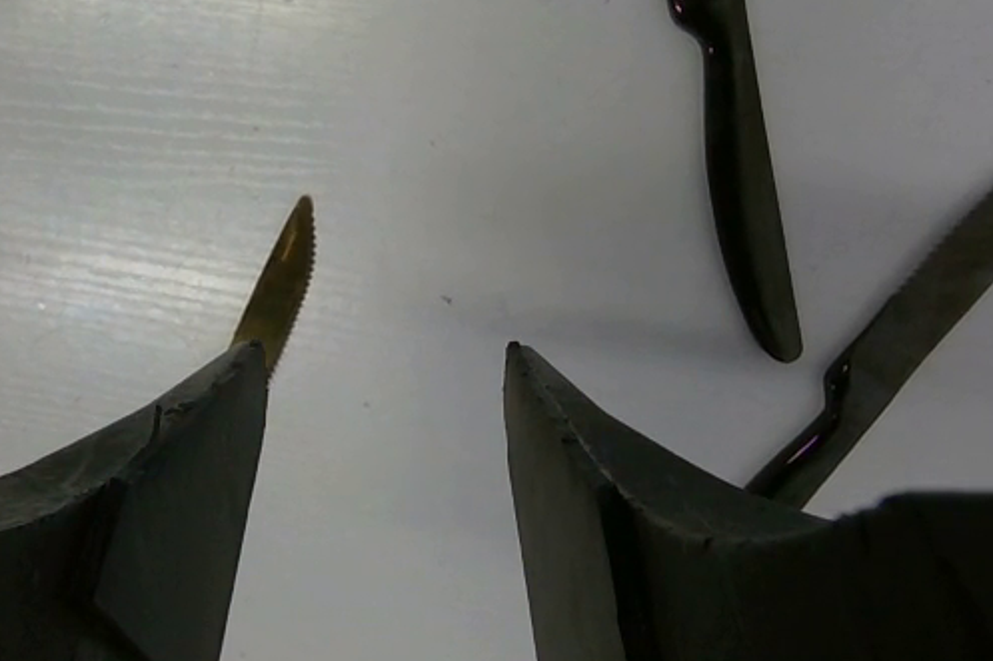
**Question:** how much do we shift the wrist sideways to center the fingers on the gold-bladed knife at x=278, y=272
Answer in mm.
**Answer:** left 35

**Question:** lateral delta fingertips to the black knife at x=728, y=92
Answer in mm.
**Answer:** right 92

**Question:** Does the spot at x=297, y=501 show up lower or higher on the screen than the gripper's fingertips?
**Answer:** Lower.

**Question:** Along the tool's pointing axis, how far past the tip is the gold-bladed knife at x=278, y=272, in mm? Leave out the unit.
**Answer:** 69

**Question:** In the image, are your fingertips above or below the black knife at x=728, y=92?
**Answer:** Below.

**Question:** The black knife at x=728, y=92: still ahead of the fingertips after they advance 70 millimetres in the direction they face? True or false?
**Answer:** True.

